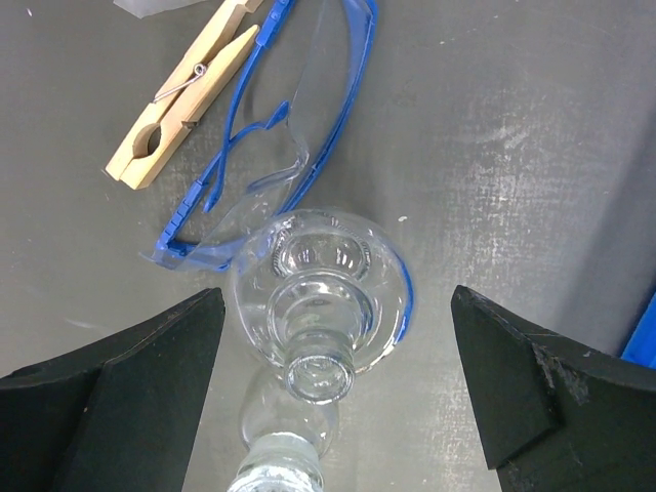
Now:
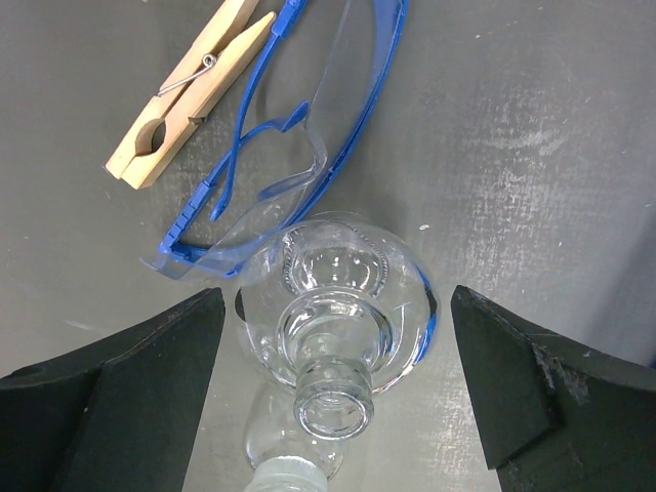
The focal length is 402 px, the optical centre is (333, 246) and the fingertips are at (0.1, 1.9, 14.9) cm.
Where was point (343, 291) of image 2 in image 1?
[327, 272]
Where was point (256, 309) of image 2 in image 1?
[247, 293]
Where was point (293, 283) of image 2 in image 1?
[281, 267]
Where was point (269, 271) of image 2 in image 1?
[258, 257]
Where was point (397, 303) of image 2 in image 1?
[377, 285]
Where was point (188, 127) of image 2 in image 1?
[181, 130]
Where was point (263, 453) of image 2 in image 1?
[258, 432]
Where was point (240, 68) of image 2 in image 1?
[228, 75]
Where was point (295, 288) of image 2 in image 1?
[283, 272]
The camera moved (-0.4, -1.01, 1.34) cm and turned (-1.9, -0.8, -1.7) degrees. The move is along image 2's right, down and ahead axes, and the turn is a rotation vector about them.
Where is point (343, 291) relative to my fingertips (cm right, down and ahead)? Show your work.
Match in image 1: (327, 272)
Lens distortion: small
Corrected for the turn = (327, 272) rotated by (1.9, 0.8, 1.7) degrees = (332, 259)
Shift in y = 259 − 291 = -32 px
Pixels from centre = 259 − 246 = 13 px
Depth = (focal length × move down − pixels from centre × move ahead) ÷ shift = (402 × (-1.01) − 13 × 1.34) ÷ (-32) = (-406.02 − 17.42) ÷ (-32) = -423.44 ÷ (-32) = 13.2 cm
Right of the camera = (x − centre x) × depth ÷ focal length = (343 − 333) × 13.2 ÷ 402 = 0.3 cm
Down from the camera = (y − centre y) × depth ÷ focal length = (291 − 246) × 13.2 ÷ 402 = 1.5 cm
Offset = (right, down, depth) − fingertips = (0.3, 1.5, 13.2) − (0.1, 1.9, 14.9) = (0.2, -0.4, -1.7) cm
Is that point where the fingertips would close? maybe
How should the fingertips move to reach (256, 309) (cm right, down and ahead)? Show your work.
Match in image 1: (247, 293)
Lens distortion: small
Corrected for the turn = (247, 293) rotated by (1.9, 0.8, 1.7) degrees = (252, 277)
Shift in y = 277 − 309 = -32 px
Pixels from centre = 277 − 246 = 31 px
Depth = (focal length × move down − pixels from centre × move ahead) ÷ shift = (402 × (-1.01) − 31 × 1.34) ÷ (-32) = (-406.02 − 41.54) ÷ (-32) = -447.56 ÷ (-32) = 14.0 cm
Right of the camera = (x − centre x) × depth ÷ focal length = (256 − 333) × 14.0 ÷ 402 = -2.7 cm
Down from the camera = (y − centre y) × depth ÷ focal length = (309 − 246) × 14.0 ÷ 402 = 2.2 cm
Offset = (right, down, depth) − fingertips = (-2.7, 2.2, 14.0) − (0.1, 1.9, 14.9) = (-2.8, 0.3, -0.9) cm
Is that point where the fingertips would close? maybe
